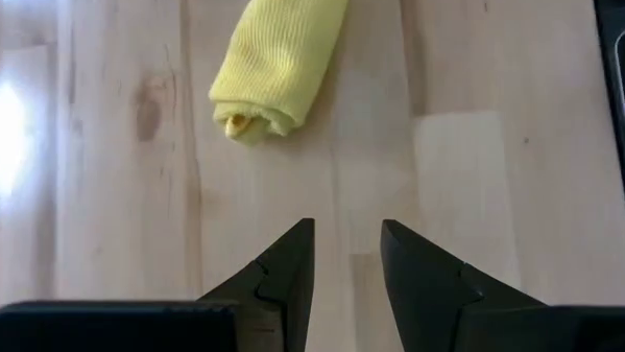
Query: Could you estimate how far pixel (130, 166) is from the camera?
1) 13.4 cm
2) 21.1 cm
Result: 2) 21.1 cm
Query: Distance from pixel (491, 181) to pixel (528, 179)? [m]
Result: 0.018 m
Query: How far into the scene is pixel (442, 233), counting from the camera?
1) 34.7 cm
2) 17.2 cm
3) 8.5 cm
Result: 2) 17.2 cm
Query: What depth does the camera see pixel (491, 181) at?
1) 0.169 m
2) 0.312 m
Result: 1) 0.169 m
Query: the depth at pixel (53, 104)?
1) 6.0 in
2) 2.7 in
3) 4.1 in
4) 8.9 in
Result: 4) 8.9 in
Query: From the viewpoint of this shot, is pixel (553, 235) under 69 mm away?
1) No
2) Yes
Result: 1) No
